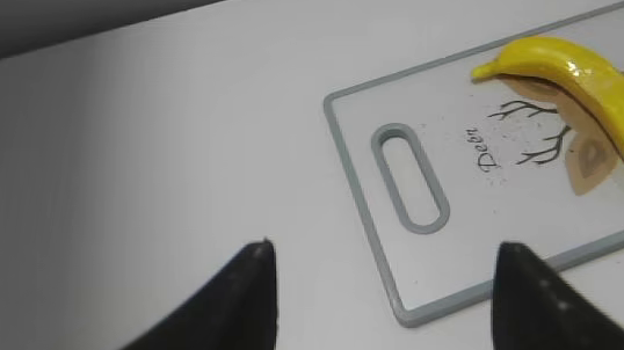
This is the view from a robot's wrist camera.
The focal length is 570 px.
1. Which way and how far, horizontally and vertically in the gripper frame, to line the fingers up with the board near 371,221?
Left 6 mm / down 147 mm
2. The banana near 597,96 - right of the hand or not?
Yes
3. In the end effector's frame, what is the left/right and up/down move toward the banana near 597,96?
Right 174 mm / down 59 mm
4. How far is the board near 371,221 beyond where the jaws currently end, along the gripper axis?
291 mm
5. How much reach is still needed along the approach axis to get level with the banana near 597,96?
337 mm
